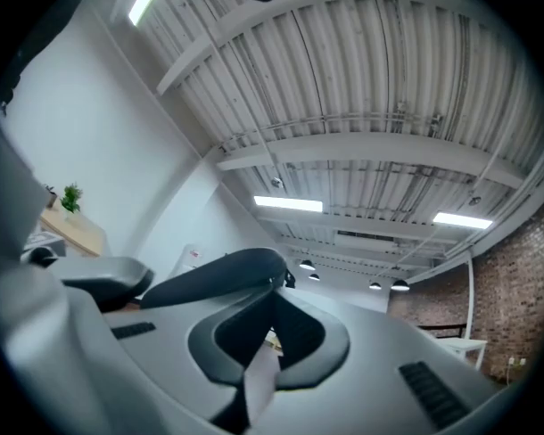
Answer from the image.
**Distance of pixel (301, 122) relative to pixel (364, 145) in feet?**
about 2.7 ft

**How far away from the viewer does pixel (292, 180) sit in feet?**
about 8.2 ft

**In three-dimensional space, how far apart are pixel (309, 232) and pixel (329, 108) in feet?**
about 11.5 ft

